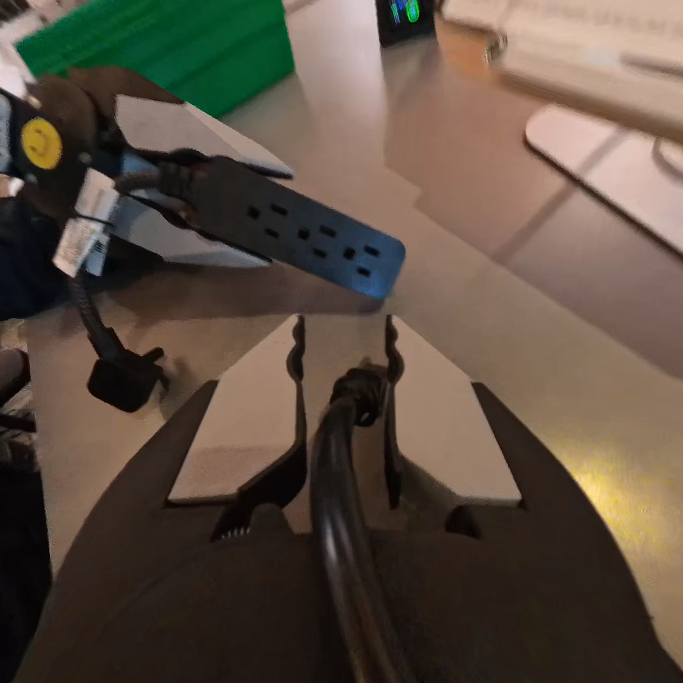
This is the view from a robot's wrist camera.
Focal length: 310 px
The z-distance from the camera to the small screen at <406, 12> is three hundred fifty-three millimetres.
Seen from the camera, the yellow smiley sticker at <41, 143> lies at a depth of one hundred eighty-two millimetres.
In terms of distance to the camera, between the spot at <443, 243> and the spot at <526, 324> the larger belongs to the spot at <443, 243>.
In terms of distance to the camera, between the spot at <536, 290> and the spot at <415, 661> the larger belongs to the spot at <536, 290>.
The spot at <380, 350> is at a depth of one hundred ninety-eight millimetres.
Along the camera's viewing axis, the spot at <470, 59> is one hundred eighty-five millimetres out.
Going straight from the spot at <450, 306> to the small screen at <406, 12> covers three hundred eighty-one millimetres.
